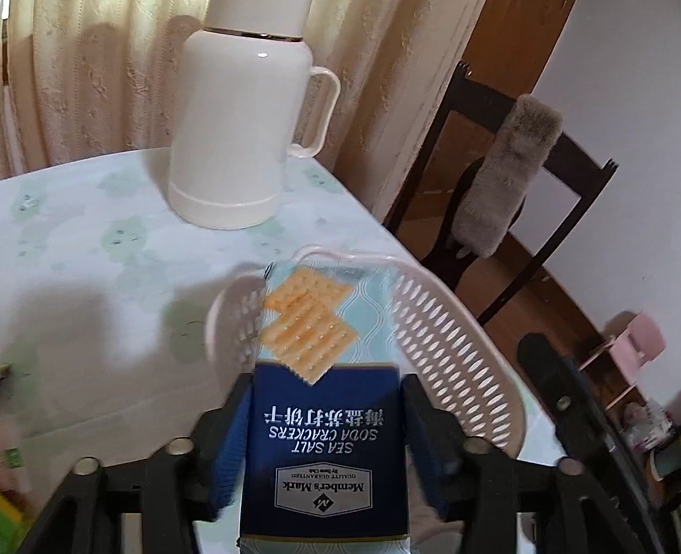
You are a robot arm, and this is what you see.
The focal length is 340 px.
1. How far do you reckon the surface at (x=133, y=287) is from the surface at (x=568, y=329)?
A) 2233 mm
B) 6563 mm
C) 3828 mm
A
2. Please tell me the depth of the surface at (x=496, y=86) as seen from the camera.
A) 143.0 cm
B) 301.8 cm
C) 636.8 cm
A
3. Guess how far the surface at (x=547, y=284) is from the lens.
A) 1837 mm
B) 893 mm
A
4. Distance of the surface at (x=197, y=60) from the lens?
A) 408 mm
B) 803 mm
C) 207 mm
C
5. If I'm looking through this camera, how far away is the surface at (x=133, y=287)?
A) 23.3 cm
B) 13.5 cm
A
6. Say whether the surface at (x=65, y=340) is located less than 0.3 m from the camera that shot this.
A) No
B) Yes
B
